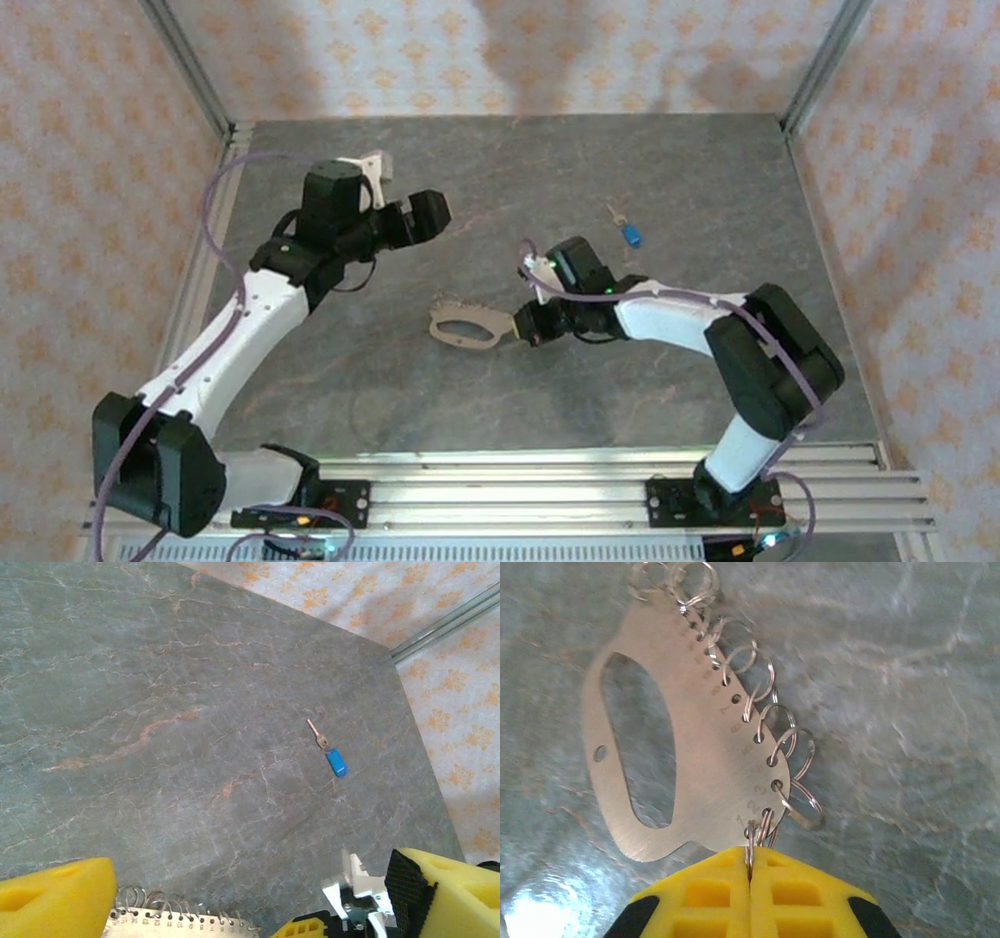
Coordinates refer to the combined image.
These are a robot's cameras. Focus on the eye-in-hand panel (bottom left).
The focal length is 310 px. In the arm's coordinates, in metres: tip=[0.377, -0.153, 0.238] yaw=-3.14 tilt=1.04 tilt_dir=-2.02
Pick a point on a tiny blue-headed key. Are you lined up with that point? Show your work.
Tiny blue-headed key: pixel (334, 759)
Going straight down, the gripper lands at: (95, 884)
Gap right in the picture ~ 0.315 m
Gap up in the picture ~ 0.188 m
Picture right, in the arm's axes = (cos(yaw), sin(yaw)) = (cos(-3.14), sin(-3.14)) = (-1.000, -0.002)
Picture up, in the arm's axes = (-sin(yaw), cos(yaw)) = (0.002, -1.000)
Move = gap right * picture right + gap up * picture up = 0.315 * (-1.000, -0.002) + 0.188 * (0.002, -1.000) = (-0.315, -0.189) m
New position = tip + move = (0.377, -0.153) + (-0.315, -0.189) = (0.062, -0.342) m
Length of the move = sqrt((-0.315)**2 + (-0.189)**2) = 0.367 m
Lined up (within 0.02 m)? 0.367 >= 0.02, so no
